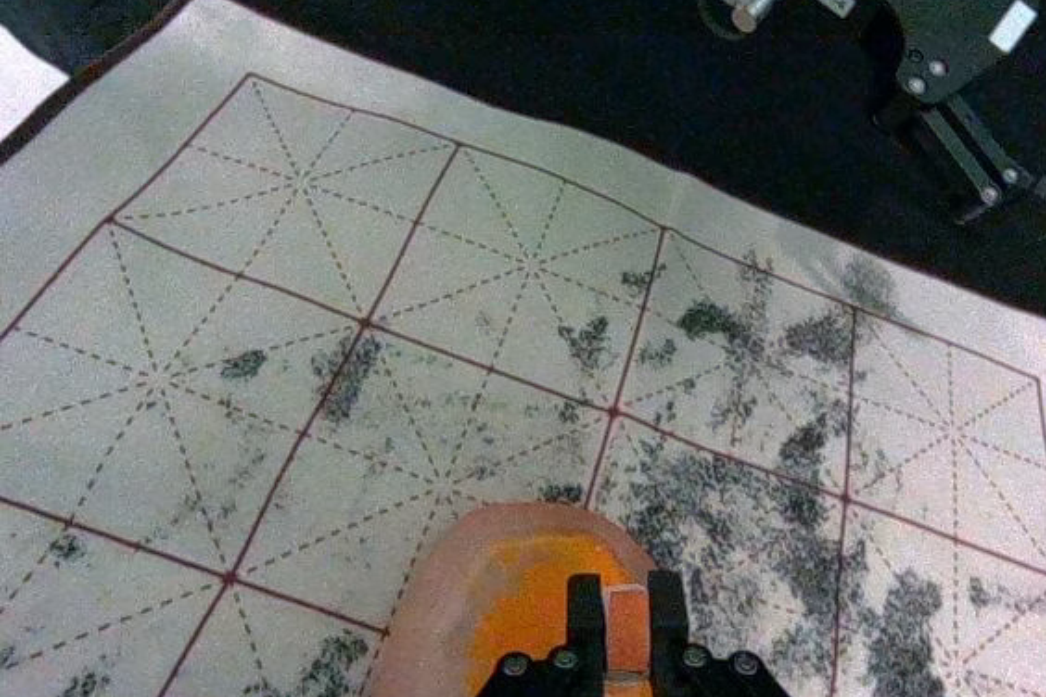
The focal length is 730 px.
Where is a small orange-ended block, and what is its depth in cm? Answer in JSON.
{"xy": [627, 610], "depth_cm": 15.5}
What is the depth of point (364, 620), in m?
0.221
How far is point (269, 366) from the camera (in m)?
0.252
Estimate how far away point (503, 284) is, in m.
0.293
